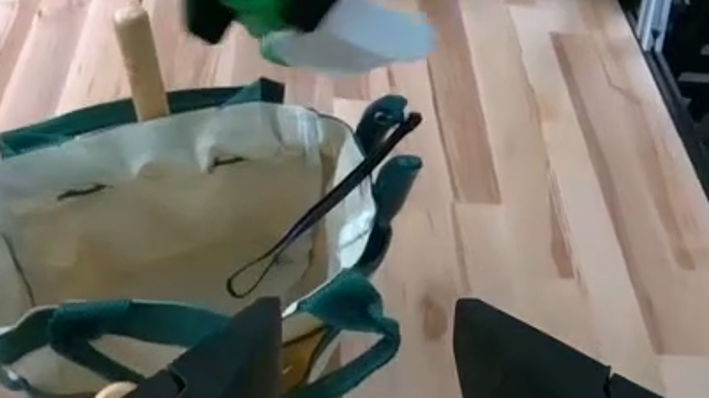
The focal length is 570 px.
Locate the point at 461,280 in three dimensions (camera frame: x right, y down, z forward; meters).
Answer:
(0.076, 0.060, 0.416)

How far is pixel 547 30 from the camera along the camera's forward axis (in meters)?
0.605

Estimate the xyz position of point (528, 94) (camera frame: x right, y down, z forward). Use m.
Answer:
(0.159, -0.096, 0.545)

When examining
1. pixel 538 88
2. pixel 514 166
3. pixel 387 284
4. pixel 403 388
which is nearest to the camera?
pixel 403 388

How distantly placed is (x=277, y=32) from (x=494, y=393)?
0.109m

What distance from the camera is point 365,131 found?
10.53 inches

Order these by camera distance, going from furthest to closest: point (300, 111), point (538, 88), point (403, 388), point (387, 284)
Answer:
point (538, 88) > point (387, 284) > point (403, 388) > point (300, 111)

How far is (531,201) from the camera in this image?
1.543ft

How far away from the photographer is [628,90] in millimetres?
570

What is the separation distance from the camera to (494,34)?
588mm

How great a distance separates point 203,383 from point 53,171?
231mm

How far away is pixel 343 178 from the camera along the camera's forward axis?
273mm

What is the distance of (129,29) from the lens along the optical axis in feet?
0.824

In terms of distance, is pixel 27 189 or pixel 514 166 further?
pixel 514 166

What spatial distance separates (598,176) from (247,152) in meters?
0.331

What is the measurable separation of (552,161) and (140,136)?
0.353 m

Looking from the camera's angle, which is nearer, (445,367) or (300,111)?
(300,111)

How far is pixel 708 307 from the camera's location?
439mm

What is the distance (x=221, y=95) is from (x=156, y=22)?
258 mm

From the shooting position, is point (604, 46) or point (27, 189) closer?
point (27, 189)

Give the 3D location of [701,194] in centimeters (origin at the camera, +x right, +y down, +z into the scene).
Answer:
(29.5, -0.3, 50.5)

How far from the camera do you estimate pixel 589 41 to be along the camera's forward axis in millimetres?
606

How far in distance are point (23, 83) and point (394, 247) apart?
32.8 centimetres
